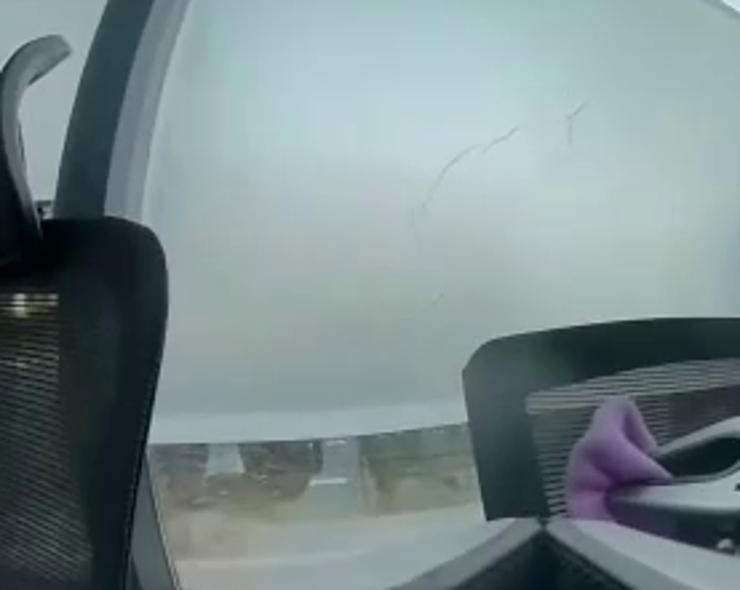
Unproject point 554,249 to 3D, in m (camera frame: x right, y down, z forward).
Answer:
(0.371, -0.099, 0.764)

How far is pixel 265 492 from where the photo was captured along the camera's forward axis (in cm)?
78.5

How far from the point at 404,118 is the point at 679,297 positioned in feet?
2.517

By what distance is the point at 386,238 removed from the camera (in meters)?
0.754

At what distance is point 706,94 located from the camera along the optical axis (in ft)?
2.598

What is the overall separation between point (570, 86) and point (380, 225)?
536 mm

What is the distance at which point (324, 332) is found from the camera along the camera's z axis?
0.748 meters

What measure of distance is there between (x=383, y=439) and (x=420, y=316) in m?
0.250

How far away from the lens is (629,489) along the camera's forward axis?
0.178 metres

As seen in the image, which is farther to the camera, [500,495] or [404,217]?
[404,217]

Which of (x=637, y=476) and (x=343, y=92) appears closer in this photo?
(x=637, y=476)

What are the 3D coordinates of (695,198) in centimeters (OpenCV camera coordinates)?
(80.7, -26.9, 78.4)

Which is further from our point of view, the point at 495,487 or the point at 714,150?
the point at 714,150

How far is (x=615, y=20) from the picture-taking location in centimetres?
78.1

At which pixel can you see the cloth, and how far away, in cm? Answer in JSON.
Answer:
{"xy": [607, 457], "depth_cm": 18.8}

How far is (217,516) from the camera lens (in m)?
0.780

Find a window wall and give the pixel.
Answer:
(426, 116)

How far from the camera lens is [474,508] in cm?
80.5

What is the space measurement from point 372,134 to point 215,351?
0.478 metres
